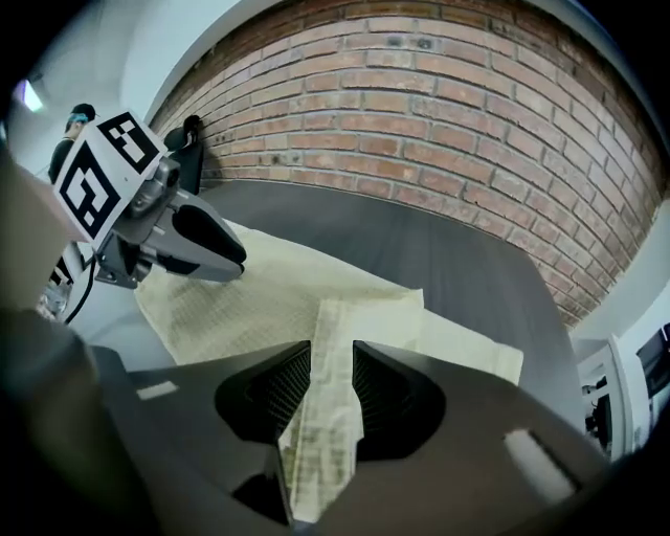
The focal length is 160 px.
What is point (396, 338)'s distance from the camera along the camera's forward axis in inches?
5.49

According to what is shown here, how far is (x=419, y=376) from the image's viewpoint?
2.06 inches

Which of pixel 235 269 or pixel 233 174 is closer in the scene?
pixel 235 269

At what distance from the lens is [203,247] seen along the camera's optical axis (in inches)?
5.01

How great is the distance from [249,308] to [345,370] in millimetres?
117

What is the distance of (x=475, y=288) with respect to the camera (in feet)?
0.63

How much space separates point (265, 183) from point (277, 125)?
0.22 meters

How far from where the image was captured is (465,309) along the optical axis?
16.5 cm

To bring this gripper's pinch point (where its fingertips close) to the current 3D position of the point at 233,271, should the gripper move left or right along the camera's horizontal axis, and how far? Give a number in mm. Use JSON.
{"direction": "left", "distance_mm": 98}

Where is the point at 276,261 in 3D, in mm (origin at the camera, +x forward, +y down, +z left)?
(217, -3, 80)

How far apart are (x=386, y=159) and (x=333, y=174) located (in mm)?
170

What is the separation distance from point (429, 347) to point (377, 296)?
78mm

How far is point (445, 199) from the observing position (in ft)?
1.16

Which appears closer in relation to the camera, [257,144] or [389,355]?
[389,355]

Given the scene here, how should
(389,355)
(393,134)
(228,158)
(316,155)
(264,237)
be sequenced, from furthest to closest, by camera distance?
1. (228,158)
2. (316,155)
3. (393,134)
4. (264,237)
5. (389,355)

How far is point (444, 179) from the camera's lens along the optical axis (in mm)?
328

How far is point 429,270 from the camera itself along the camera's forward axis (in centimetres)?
21.8

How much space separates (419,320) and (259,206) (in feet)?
1.38

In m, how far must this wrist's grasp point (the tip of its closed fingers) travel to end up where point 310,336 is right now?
0.04

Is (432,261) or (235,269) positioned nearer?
(235,269)

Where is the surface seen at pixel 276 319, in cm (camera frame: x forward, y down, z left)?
(15.0, 5.7, 5.7)

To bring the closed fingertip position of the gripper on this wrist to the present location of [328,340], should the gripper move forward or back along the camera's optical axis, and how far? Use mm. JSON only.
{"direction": "forward", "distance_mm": 31}

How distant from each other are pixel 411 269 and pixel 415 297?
0.05 meters

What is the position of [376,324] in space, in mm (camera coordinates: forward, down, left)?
(152, 62, -44)

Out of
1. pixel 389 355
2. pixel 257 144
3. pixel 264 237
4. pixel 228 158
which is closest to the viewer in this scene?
pixel 389 355

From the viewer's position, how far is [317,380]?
0.11 metres

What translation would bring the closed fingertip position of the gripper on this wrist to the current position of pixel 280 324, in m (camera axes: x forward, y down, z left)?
(0.041, 0.007, 0.046)
